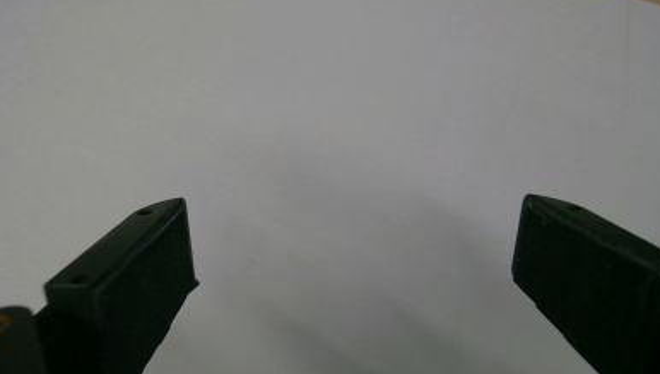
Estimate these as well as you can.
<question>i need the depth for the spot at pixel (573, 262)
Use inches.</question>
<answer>Its depth is about 3.1 inches.</answer>
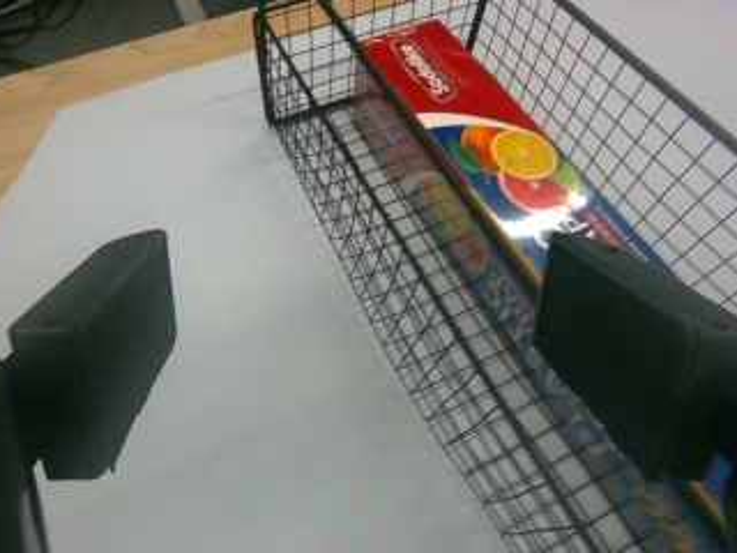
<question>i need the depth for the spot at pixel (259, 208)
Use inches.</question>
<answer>Its depth is about 11.2 inches.</answer>
